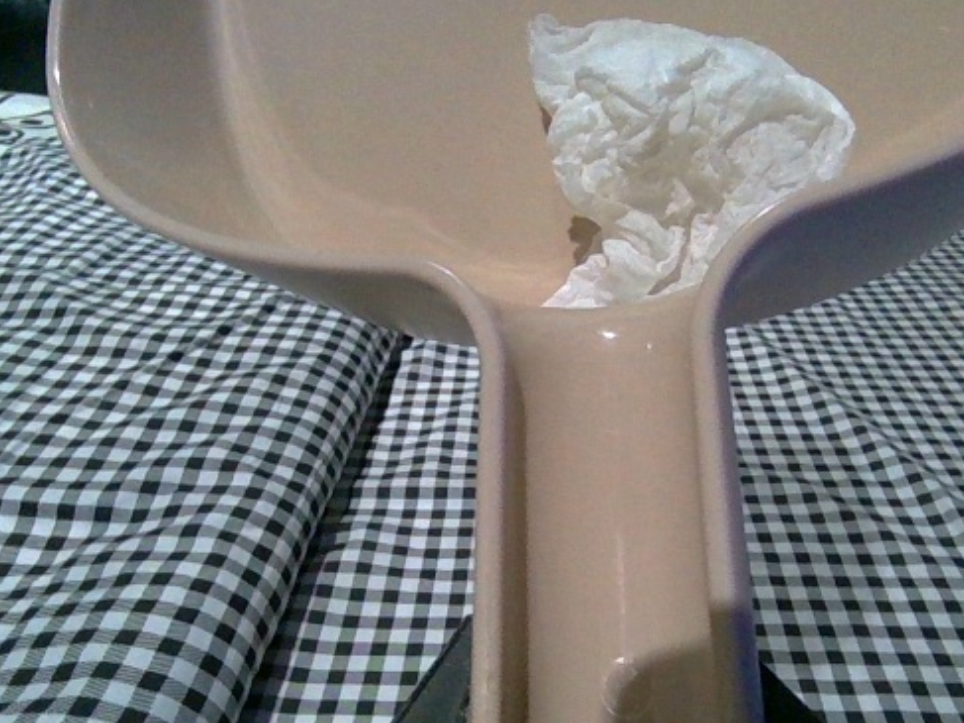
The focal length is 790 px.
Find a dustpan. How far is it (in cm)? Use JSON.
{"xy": [386, 151], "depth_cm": 19.0}
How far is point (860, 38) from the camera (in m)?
0.156
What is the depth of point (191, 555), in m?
0.424
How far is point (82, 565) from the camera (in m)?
0.421
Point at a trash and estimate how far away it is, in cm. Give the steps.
Position in the image: (681, 151)
Edges: (553, 163), (850, 143)
Span in the image = √((850 − 553)² + (163 − 143)²) = 298 px
Real span ≈ 5.5 cm
Depth = focal length × real span ÷ span in the image = 790 × 5.5 ÷ 298 = 14.6 cm
